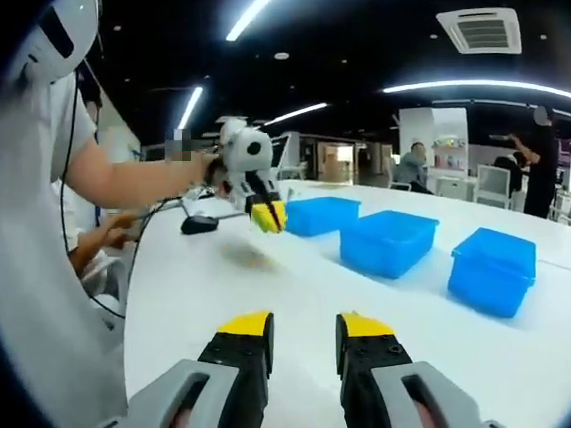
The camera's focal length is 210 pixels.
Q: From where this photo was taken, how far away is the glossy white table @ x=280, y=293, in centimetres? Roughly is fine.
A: 24 cm
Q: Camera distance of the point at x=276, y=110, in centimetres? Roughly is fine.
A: 459 cm
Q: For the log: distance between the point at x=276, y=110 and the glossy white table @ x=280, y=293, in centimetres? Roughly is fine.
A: 505 cm
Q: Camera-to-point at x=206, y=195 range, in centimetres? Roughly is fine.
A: 104 cm
